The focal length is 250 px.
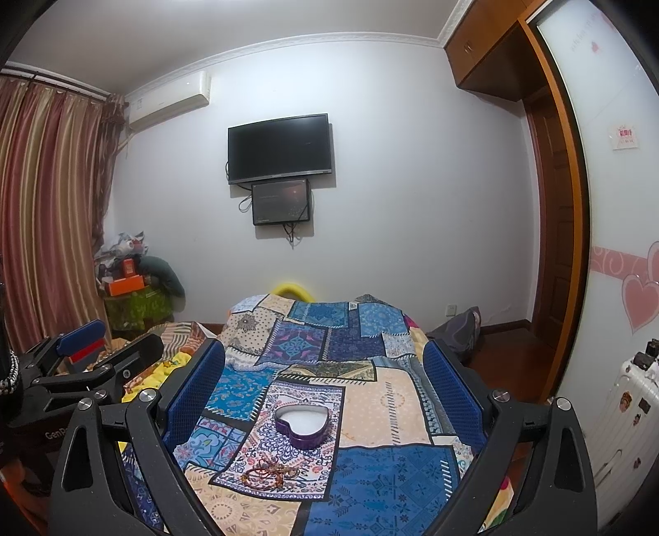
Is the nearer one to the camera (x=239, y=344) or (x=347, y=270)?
(x=239, y=344)

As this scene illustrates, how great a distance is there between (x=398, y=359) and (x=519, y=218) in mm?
1751

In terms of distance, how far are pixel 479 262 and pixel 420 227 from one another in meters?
0.577

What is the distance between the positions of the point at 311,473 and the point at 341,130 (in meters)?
1.835

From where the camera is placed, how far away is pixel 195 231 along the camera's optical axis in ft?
5.872

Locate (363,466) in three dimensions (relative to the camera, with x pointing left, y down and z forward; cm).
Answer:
(-6.5, 29.1, 29.7)

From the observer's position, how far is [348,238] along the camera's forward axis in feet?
5.663

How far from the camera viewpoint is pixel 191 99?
1489 millimetres

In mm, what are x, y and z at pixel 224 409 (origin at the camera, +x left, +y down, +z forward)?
(205, 292, 460)

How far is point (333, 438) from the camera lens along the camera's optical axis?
0.385 meters

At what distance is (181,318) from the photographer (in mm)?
1931

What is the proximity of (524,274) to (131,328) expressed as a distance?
124.32 inches

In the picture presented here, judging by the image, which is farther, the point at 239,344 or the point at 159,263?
the point at 159,263

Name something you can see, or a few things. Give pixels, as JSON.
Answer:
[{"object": "white suitcase", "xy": [626, 417]}]

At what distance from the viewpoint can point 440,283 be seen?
1743mm

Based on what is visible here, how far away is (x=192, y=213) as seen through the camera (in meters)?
1.768

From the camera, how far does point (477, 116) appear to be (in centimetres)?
145.3

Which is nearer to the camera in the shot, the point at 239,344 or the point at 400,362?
the point at 400,362
